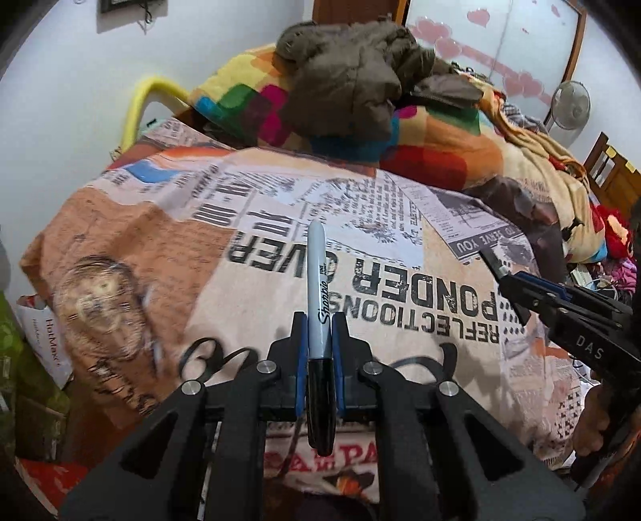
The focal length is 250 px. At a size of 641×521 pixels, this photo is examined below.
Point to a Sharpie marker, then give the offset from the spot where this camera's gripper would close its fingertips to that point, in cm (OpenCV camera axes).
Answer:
[319, 305], offset (-0.1, -1.1, -0.6)

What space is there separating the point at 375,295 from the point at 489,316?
0.15 m

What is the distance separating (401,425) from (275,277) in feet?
0.68

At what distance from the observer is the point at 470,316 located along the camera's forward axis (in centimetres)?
23.7

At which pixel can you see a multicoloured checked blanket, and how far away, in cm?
(437,148), 40.5 cm

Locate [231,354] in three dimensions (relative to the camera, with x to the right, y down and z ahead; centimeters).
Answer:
(-8.0, 8.6, 19.8)

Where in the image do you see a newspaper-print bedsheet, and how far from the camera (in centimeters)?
[168, 249], 25.1 centimeters

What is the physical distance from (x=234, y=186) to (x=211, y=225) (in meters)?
0.08

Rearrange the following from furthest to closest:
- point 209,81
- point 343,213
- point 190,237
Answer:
point 209,81 > point 343,213 > point 190,237

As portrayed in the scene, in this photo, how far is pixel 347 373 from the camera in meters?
0.08

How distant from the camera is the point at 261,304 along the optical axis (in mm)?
228

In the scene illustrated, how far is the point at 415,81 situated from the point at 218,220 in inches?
18.86

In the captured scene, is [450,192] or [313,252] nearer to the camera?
[313,252]

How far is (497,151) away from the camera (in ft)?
1.27

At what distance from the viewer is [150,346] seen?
200mm

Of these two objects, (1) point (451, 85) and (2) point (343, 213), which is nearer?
(2) point (343, 213)

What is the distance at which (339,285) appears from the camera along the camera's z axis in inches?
9.73

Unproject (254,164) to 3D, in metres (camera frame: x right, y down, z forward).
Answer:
(-0.105, -0.149, 0.360)

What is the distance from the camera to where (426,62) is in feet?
1.20

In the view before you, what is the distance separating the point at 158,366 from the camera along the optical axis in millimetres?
201
